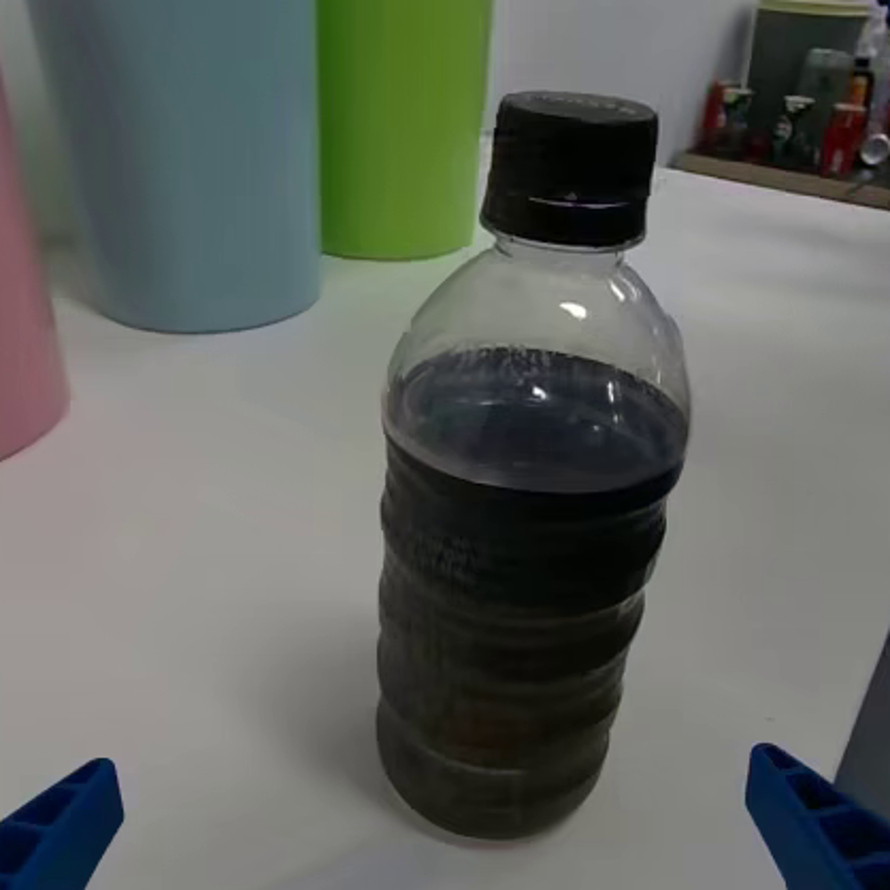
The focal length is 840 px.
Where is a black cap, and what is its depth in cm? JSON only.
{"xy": [569, 167], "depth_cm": 14.5}
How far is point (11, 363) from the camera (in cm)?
37.2
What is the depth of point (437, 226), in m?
0.62
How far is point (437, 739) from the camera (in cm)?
21.5
